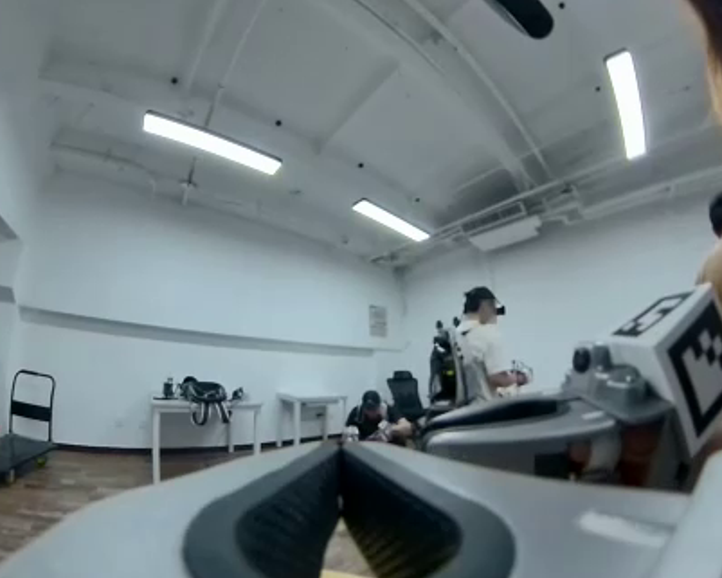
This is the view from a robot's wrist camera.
Q: How far off is the spot at (x=393, y=530) from whoever took this picture?
A: About 6 centimeters from the camera.
Q: which one closer to camera, the spot at (x=339, y=220) or the spot at (x=413, y=355)?
A: Looks like the spot at (x=339, y=220).
Q: does the spot at (x=519, y=433) exceed 20 centimeters in distance from the camera
(Y/N)
A: N.
Q: Please report how much more distance separates the camera from the spot at (x=238, y=413) than from the spot at (x=515, y=121).
A: Around 44 centimeters deeper.
Q: Along the viewing direction, how far away is the spot at (x=204, y=301)?
A: Around 264 centimeters.
Q: Distance between the spot at (x=515, y=121) and the spot at (x=204, y=301) please
A: It's about 357 centimeters.
Q: how far the spot at (x=519, y=433) from the spot at (x=413, y=355)
A: Roughly 451 centimeters.
